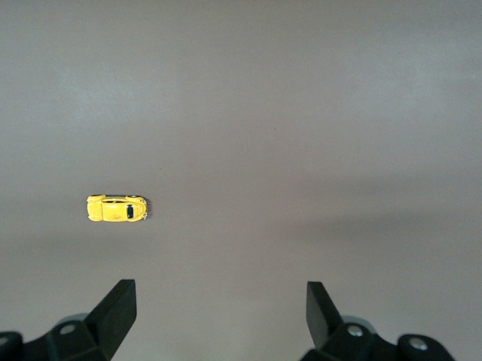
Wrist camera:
open gripper how much for the car (centimetres)? 4.7 cm.
how long is the car actually, not in the image
Report lengths in centimetres. 10.4 cm.
